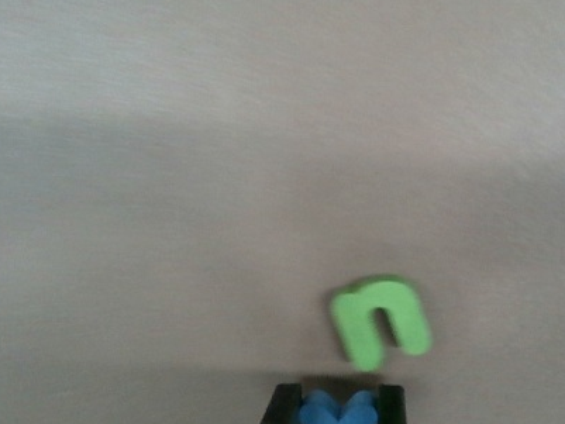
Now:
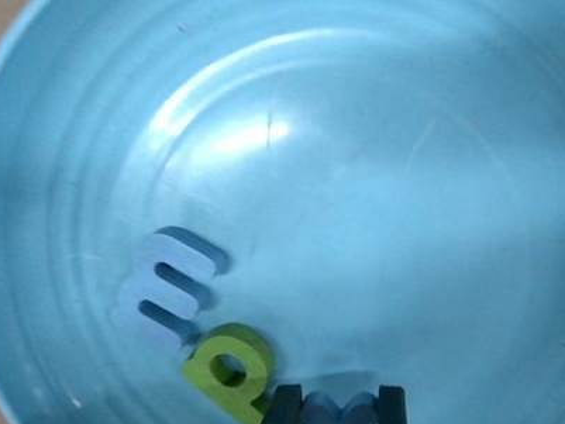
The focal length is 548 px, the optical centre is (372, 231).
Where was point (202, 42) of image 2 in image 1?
out of view
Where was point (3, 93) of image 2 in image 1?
out of view
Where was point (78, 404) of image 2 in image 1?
out of view
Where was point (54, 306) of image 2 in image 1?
out of view
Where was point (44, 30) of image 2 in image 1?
out of view
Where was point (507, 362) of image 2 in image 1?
out of view
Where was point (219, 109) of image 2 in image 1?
out of view
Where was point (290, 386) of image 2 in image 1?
on the gripper
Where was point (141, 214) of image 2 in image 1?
out of view
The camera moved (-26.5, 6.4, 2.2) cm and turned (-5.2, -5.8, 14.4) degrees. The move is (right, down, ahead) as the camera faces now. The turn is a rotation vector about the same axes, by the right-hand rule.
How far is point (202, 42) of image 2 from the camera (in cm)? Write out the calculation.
Same point in image 1: out of view, so can't triangulate
Estimated depth ≈ 14.8 cm
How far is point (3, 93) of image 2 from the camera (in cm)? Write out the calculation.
Same point in image 1: out of view, so can't triangulate
Estimated depth ≈ 13.6 cm
